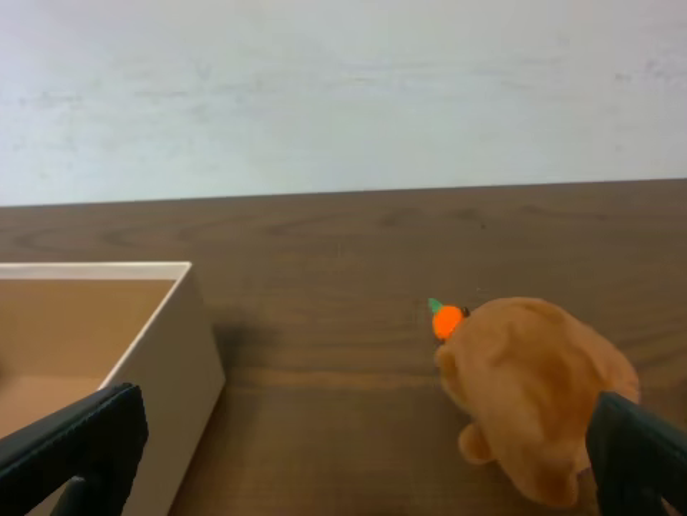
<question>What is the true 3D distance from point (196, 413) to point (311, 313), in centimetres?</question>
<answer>13.5</answer>
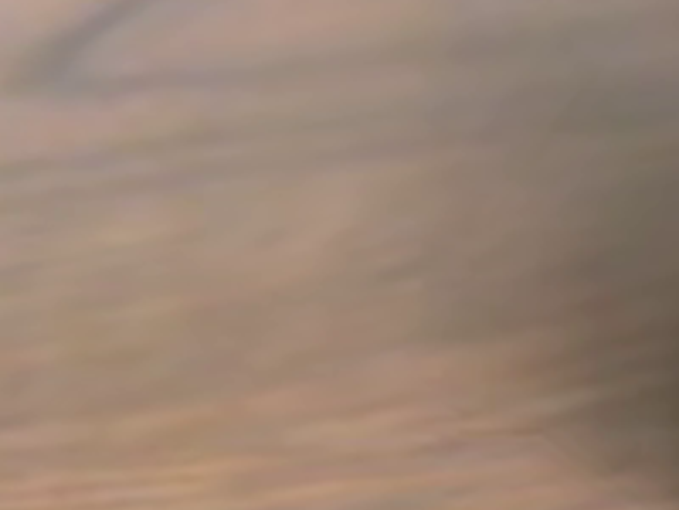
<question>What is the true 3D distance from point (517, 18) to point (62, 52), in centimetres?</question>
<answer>14.1</answer>
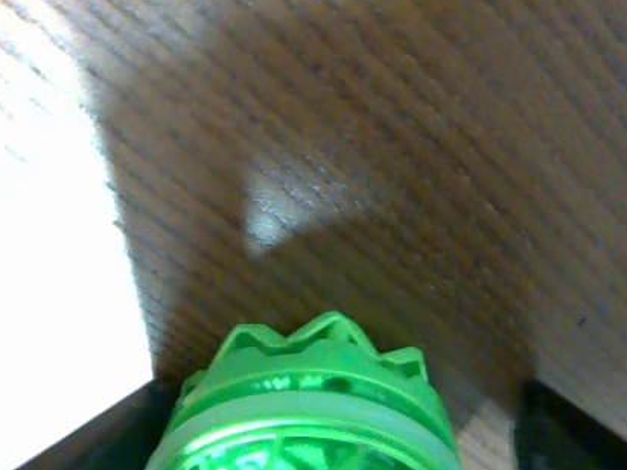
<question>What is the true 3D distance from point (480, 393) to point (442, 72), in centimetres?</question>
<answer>6.1</answer>
